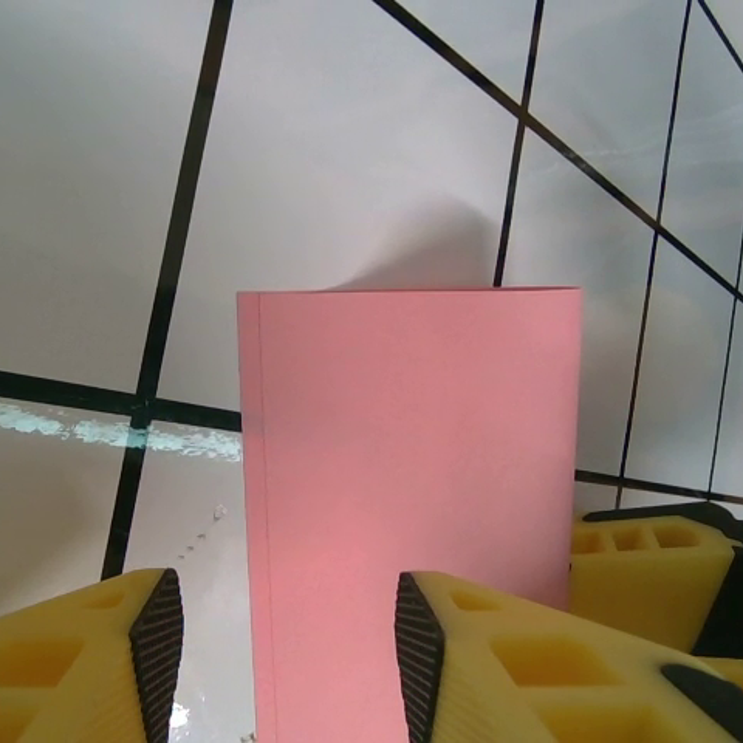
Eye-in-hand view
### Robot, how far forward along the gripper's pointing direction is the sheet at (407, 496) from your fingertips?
4.9cm

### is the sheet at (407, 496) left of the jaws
No

